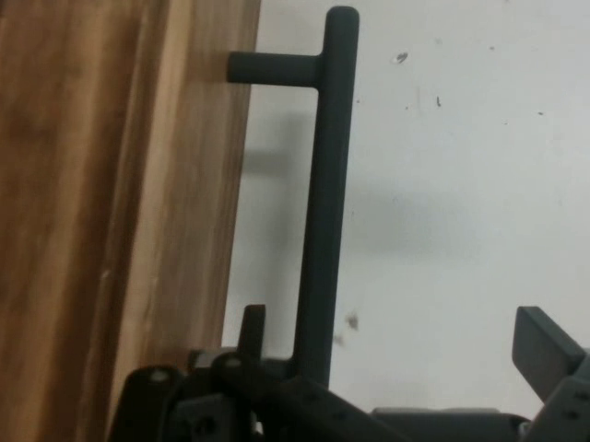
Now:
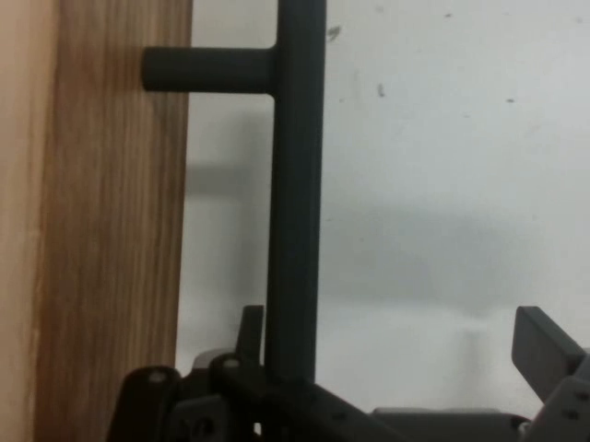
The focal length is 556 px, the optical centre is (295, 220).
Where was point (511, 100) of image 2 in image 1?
[541, 113]
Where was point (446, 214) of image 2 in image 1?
[486, 199]
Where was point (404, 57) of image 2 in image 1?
[456, 77]
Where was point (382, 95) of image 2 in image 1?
[439, 105]
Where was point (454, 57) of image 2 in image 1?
[497, 79]
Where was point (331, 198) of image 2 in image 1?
[394, 182]
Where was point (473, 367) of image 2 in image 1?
[504, 321]
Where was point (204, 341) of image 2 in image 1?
[287, 288]
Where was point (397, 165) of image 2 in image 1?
[448, 159]
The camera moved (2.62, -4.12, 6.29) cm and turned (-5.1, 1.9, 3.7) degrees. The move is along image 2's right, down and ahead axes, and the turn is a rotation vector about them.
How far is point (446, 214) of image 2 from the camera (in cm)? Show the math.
Match in image 1: (486, 199)
Lens distortion: small
Corrected for the turn = (486, 199) rotated by (5.1, -1.9, -3.7) degrees = (464, 138)
Shift in y = 138 - 214 = -76 px
Pixels from centre = 138 - 220 = -82 px
Depth = (focal length · move down - pixels from centre · move ahead) / shift = (556 · (-4.12) - (-82) · 6.29) / (-76) = (-2290.72 - (-515.78)) / (-76) = -1774.94 / (-76) = 23.4 cm
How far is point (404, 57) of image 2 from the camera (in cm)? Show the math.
Match in image 1: (456, 77)
Lens distortion: small
Corrected for the turn = (456, 77) rotated by (5.1, -1.9, -3.7) degrees = (429, 15)
Shift in y = 15 - 57 = -42 px
Pixels from centre = 15 - 220 = -205 px
Depth = (focal length · move down - pixels from centre · move ahead) / shift = (556 · (-4.12) - (-205) · 6.29) / (-42) = (-2290.72 - (-1289.45)) / (-42) = -1001.27 / (-42) = 23.8 cm
